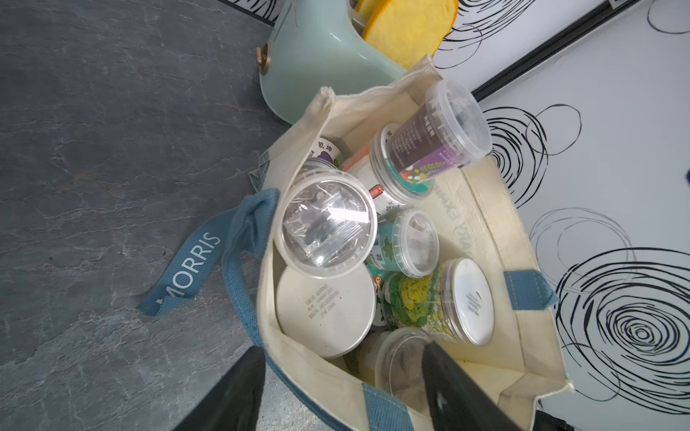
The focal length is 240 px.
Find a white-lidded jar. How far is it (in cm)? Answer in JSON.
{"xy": [327, 232], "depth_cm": 16.0}
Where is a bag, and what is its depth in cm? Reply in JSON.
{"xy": [516, 367], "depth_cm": 24.5}
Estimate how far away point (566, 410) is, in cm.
62.7
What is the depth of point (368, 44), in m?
0.286
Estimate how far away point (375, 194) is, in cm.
25.0
